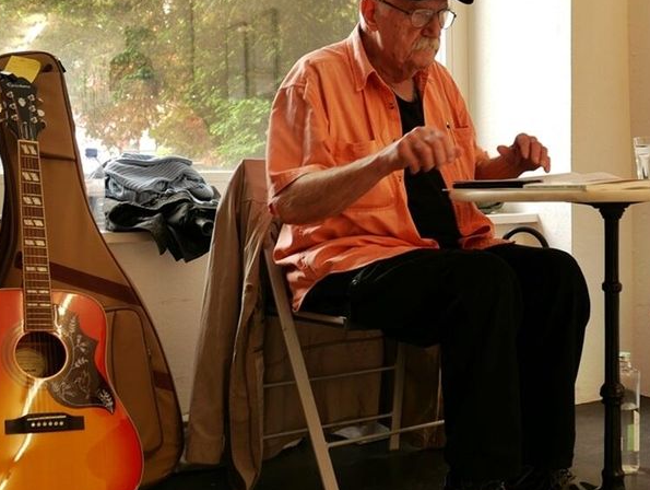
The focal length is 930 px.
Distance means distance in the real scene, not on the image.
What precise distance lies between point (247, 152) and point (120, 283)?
805 mm

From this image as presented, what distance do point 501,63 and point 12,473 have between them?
2.00 metres

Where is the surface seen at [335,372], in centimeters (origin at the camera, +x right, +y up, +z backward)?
(3, -33, -238)

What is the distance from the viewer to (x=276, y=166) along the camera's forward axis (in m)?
1.88

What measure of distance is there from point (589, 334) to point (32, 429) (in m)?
1.78

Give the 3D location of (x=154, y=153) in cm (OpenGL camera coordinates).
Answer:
(-48, 25, -261)

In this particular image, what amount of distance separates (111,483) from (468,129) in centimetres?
110

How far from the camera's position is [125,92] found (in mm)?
2552

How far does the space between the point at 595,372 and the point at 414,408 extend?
799 millimetres

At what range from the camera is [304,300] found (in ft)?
6.17

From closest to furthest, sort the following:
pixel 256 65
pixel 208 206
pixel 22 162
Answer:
pixel 22 162, pixel 208 206, pixel 256 65

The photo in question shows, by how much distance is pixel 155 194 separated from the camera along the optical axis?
2.34 meters

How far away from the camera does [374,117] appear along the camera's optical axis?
197 centimetres

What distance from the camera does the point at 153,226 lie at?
225cm

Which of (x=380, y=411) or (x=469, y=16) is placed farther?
(x=469, y=16)

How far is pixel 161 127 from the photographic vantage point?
8.57 ft

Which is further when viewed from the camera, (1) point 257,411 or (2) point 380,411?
(2) point 380,411

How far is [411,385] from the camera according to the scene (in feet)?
7.80

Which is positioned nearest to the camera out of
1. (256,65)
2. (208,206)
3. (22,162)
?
(22,162)

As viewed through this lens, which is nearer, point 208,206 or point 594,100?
point 208,206

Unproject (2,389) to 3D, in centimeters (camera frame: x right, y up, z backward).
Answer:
(-59, -27, -173)

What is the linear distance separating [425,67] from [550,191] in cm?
64

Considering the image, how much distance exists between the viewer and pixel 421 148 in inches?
60.5
